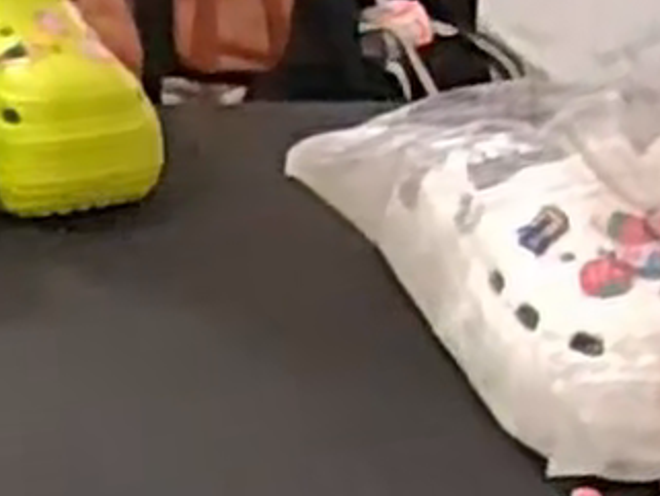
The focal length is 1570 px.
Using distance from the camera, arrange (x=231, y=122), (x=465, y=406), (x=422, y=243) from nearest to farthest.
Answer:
(x=465, y=406) < (x=422, y=243) < (x=231, y=122)

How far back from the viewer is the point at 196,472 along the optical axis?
65.0 centimetres

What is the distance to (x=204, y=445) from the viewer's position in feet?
2.234

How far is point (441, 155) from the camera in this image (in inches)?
33.82

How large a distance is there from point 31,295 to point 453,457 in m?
0.257

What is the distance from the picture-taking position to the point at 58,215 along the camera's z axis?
0.946 m

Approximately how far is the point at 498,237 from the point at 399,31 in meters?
1.307

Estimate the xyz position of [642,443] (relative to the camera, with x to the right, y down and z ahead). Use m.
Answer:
(0.136, 0.085, 0.691)

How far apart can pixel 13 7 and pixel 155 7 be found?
123.1 cm

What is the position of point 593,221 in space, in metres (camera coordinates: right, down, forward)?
(0.127, -0.013, 0.757)

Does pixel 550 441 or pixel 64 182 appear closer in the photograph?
pixel 550 441

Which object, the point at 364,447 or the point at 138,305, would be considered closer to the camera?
the point at 364,447

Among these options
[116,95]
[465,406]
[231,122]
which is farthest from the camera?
[231,122]

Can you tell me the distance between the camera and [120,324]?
0.807m

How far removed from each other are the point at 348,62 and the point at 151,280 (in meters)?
1.188

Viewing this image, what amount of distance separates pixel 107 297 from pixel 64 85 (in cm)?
16.1

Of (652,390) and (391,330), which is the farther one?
(391,330)

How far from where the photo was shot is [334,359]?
79.2 centimetres

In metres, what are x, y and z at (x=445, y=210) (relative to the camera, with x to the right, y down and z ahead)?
(0.061, -0.020, 0.839)

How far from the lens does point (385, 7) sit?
2124 mm

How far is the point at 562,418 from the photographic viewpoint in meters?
0.690

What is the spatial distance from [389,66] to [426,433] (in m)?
1.337

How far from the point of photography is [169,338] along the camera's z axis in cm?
79.0
